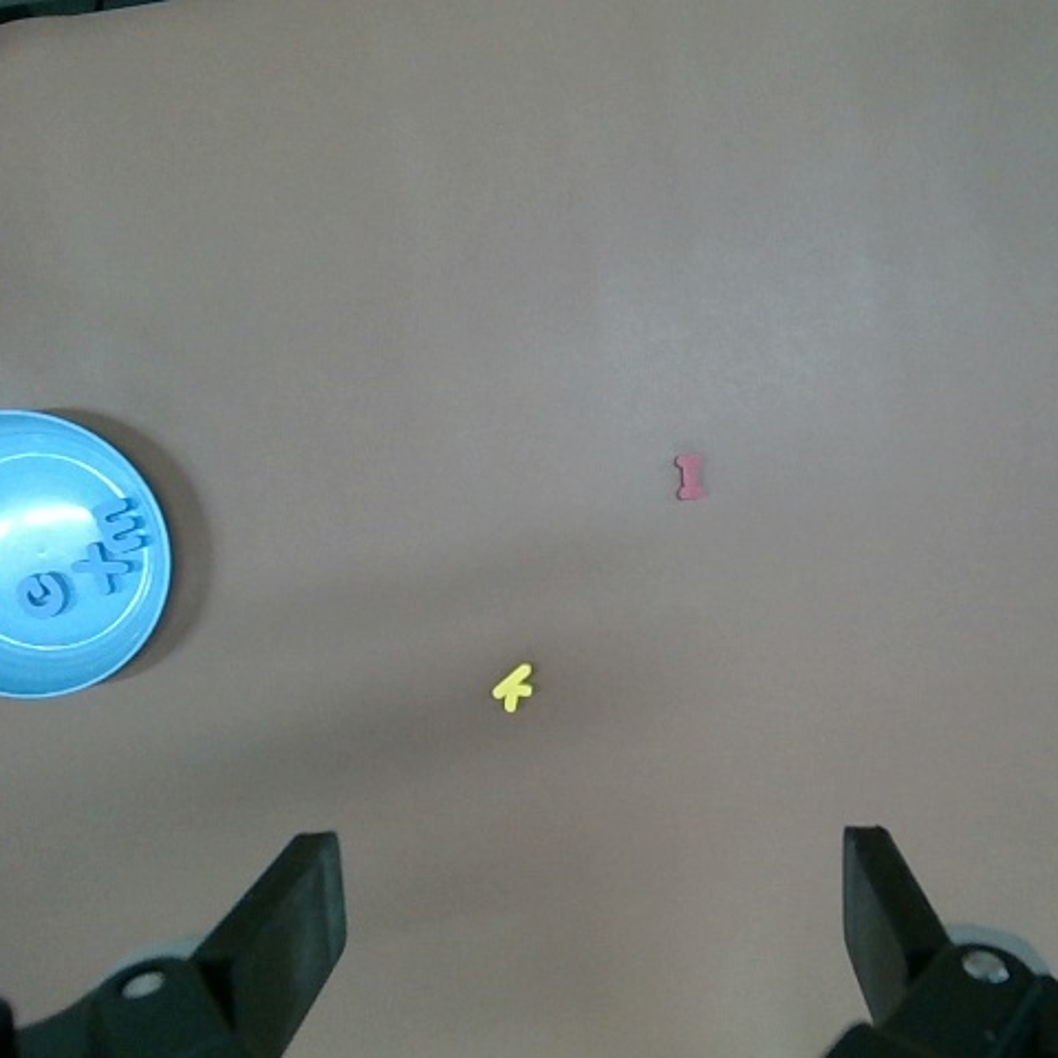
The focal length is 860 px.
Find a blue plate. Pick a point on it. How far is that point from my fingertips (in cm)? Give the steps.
Where the fingertips would meet: pixel (594, 843), depth ~ 16.4 cm
Blue plate: pixel (56, 545), depth ~ 59.8 cm
Forward = object depth - fingertip depth = 59.8 - 16.4 = 43.4 cm
Right of the fingertips ~ -41.0 cm
Down from the fingertips ~ -5.1 cm
Distance = sqrt(forward**2 + right**2 + down**2) = sqrt(43.4**2 + (-41.0)**2 + (-5.1)**2) = 59.9 cm
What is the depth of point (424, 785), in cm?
63.4
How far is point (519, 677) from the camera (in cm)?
62.2
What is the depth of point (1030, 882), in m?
0.664
